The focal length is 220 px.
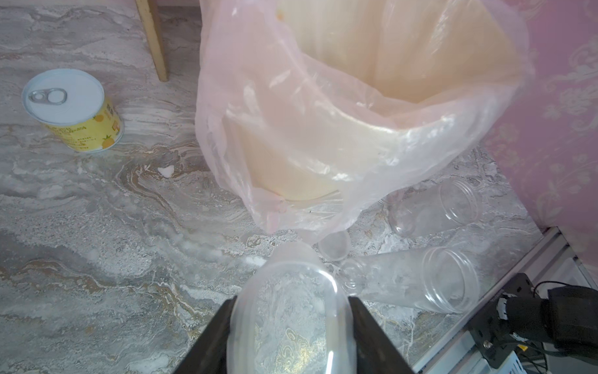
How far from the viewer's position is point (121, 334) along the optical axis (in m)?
0.25

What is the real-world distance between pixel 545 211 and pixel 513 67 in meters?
0.64

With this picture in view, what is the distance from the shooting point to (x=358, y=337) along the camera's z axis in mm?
81

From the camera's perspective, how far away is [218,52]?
9.9 cm

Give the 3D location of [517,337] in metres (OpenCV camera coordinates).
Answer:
(0.381, 0.246, 0.400)

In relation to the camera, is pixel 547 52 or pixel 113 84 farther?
pixel 547 52

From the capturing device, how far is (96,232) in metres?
0.27

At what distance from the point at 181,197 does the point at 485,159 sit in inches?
27.66

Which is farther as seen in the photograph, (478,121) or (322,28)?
(322,28)

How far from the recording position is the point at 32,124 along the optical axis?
0.28 metres

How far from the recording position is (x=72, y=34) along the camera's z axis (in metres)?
0.33

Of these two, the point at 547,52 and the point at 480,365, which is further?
the point at 547,52

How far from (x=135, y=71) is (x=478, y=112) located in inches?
17.72

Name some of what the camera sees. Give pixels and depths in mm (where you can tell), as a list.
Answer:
- translucent round lid (287, 328)
- small loose lid (335, 246): 364 mm

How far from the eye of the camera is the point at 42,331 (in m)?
0.23

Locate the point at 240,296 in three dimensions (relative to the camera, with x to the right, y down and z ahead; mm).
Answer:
(-25, 43, 92)

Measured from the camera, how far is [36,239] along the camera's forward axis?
0.807 ft

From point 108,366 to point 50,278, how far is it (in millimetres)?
113
